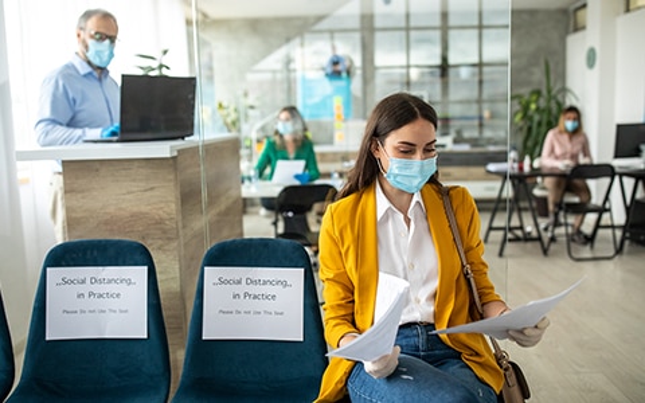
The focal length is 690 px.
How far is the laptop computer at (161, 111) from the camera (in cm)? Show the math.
Endpoints: (119, 107), (195, 107)
Real size ≈ 32.4 cm
Apparent size = 195 - 119 = 76 px
Distance from the camera = focal length × real size / apparent size = 690 × 32.4 / 76 = 294.2 cm
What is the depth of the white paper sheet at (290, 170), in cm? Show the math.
Endpoints: (273, 172), (303, 172)
Real size ≈ 20.7 cm
Apparent size = 303 - 273 = 30 px
Distance from the camera = focal length × real size / apparent size = 690 × 20.7 / 30 = 476.1 cm
